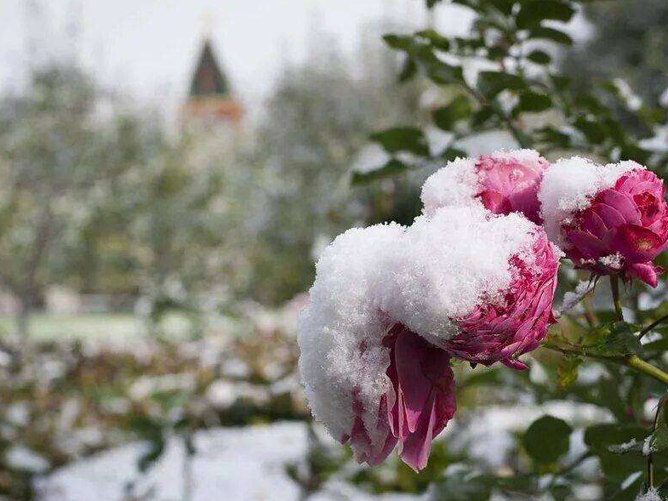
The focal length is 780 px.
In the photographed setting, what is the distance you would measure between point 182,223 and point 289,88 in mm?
4844

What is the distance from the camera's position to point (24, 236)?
15851mm

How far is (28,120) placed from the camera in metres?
10.4

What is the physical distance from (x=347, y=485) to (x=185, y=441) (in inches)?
41.9

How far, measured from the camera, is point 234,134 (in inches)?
876

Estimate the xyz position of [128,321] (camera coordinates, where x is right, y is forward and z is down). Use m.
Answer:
(-5.31, 20.13, 1.86)

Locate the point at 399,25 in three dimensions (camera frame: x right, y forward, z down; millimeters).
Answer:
(748, 8902, -2556)

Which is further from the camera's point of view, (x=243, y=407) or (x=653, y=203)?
(x=243, y=407)

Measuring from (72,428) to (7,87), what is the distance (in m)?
7.57

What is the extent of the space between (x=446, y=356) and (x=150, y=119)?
12.3m

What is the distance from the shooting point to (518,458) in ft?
10.6

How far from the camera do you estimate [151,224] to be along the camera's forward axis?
13429mm

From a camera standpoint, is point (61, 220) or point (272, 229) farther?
point (61, 220)

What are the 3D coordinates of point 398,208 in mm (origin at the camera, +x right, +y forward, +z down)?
(156, 1869, -100)

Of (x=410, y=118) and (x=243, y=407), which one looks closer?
(x=243, y=407)

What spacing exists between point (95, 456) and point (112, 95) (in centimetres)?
820

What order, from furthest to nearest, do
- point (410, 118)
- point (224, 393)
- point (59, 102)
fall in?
point (59, 102)
point (410, 118)
point (224, 393)

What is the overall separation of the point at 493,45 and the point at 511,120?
0.12 metres

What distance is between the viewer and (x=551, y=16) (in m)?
0.93

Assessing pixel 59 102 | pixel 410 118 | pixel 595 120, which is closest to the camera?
pixel 595 120

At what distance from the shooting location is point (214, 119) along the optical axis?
75.1 ft

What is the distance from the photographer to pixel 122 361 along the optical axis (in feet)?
25.4

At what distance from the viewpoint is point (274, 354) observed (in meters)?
6.45
